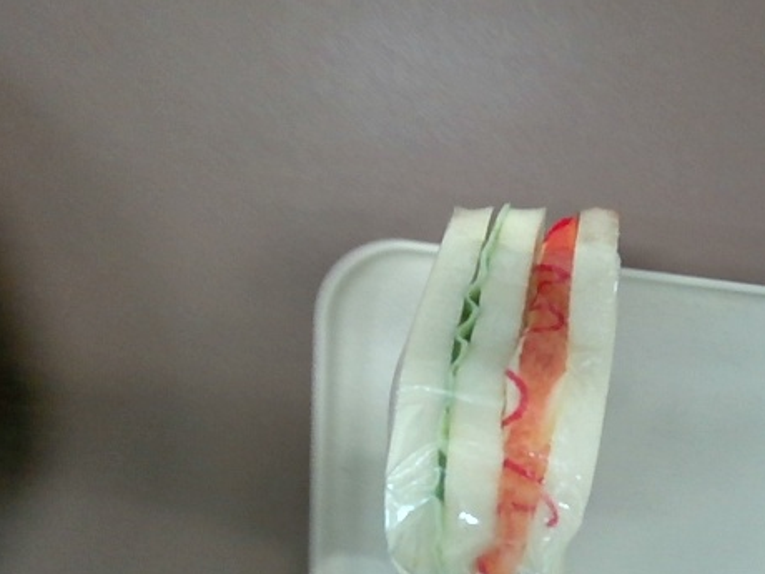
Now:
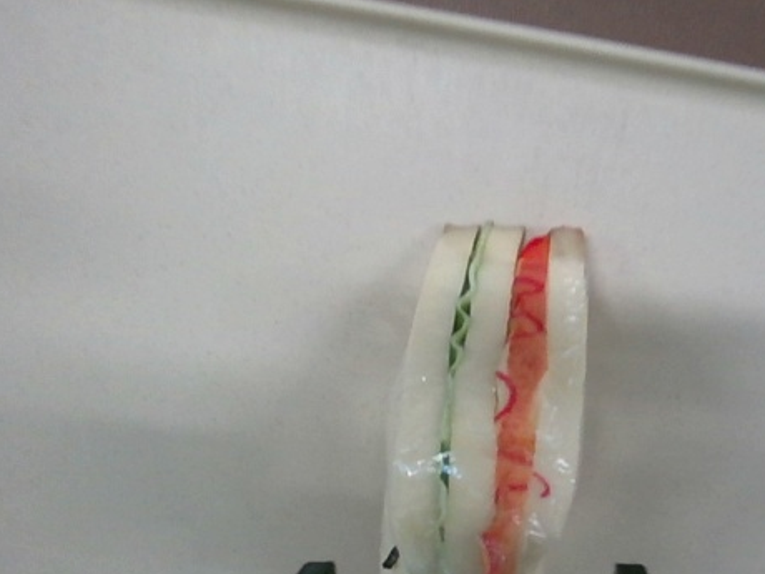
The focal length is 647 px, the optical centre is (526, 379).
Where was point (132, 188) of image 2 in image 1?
hidden
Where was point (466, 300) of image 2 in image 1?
moved
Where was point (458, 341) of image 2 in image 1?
moved
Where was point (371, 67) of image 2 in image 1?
[707, 312]
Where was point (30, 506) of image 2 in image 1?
out of view
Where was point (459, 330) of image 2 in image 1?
moved
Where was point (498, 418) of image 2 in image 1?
moved
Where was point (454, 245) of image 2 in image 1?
moved
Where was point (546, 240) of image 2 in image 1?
moved
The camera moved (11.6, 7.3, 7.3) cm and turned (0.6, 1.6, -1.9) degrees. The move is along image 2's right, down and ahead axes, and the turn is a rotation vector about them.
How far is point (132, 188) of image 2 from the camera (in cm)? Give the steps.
Same point in image 1: hidden, so can't triangulate
Depth ≈ 20.4 cm
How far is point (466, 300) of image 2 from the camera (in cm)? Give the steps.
Same point in image 1: it moved, so can't triangulate
Depth ≈ 17.4 cm
